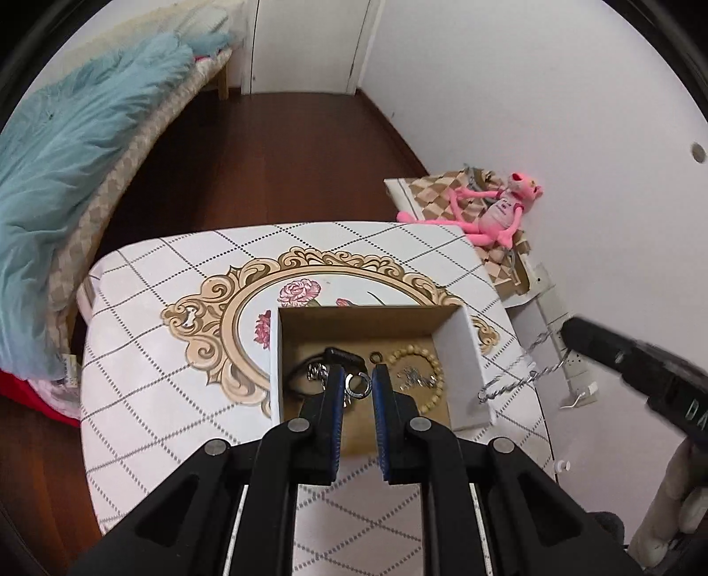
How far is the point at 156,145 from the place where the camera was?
105.5 centimetres

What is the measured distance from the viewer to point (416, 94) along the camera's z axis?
43.64 inches

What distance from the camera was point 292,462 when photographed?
0.068 m

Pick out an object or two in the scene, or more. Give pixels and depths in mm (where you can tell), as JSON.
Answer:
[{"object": "small silver metal ring", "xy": [357, 384]}, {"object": "thin silver chain", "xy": [513, 381]}, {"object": "open white cardboard box", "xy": [460, 355], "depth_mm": 254}, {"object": "white diamond-patterned tabletop", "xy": [177, 355], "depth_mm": 237}]

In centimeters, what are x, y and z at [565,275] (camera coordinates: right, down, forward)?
(58.9, -7.3, 59.5)

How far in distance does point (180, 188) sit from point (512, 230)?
1.262 m

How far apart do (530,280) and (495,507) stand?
32.17 inches

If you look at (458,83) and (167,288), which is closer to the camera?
(167,288)

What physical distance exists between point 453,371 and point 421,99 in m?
1.395

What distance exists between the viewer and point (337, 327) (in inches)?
10.09

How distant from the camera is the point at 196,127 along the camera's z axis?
1204 millimetres

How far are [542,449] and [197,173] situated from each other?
1.451 m

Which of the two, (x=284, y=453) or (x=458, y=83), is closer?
(x=284, y=453)

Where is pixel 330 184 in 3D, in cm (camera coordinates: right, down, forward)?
(-10.8, -50.7, 110.4)

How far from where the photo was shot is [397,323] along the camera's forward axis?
26.6cm

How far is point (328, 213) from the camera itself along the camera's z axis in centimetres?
101.3

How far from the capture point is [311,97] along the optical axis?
1.647 meters

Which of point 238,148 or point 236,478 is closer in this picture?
point 236,478
